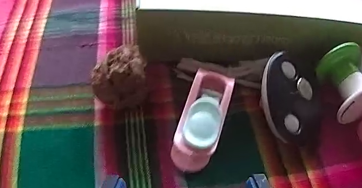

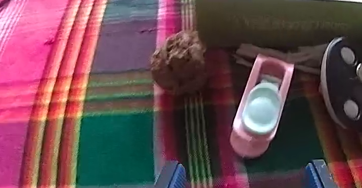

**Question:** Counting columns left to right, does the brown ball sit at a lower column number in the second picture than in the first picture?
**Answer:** no

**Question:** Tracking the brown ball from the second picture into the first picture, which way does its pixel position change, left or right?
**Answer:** left

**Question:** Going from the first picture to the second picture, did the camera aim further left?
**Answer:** yes

